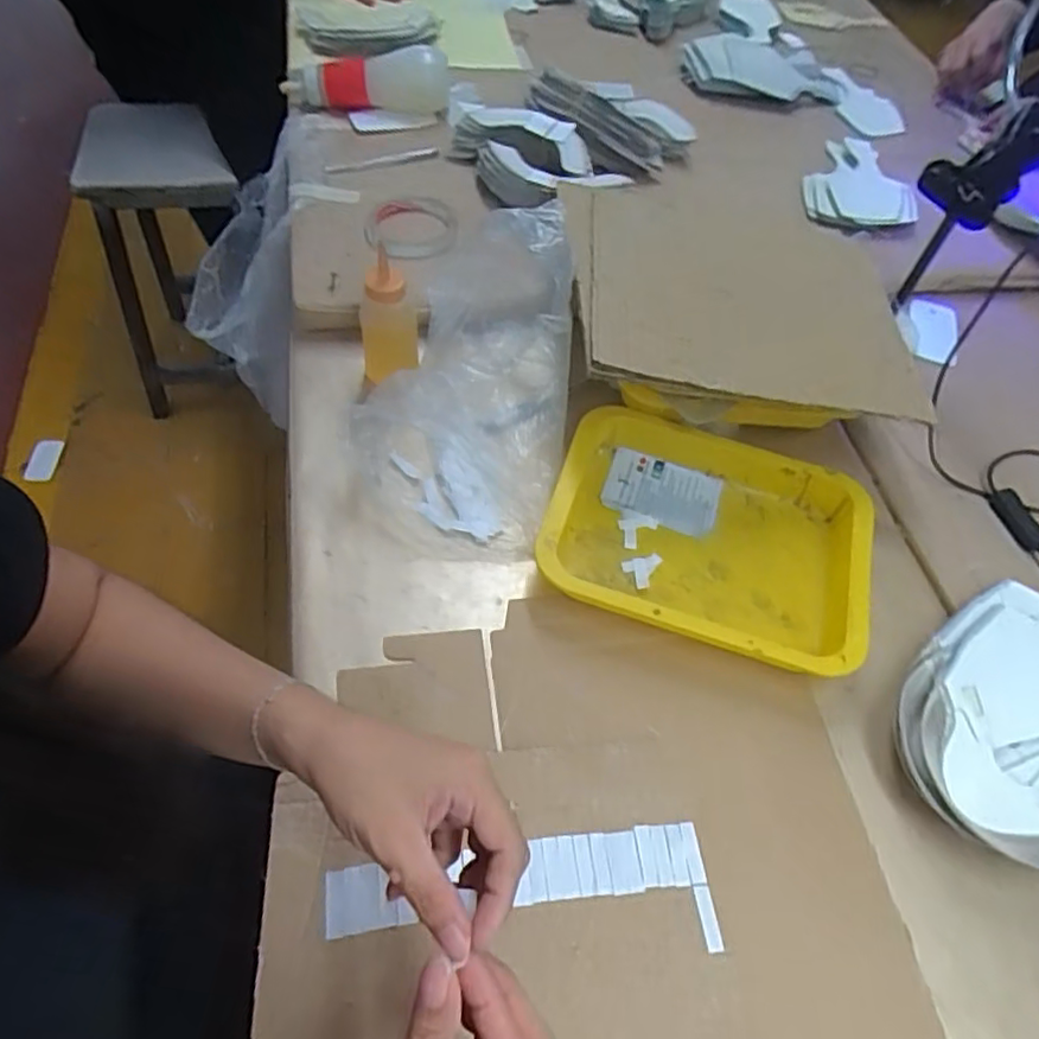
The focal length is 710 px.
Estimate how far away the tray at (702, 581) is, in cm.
58.7
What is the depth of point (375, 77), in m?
0.84
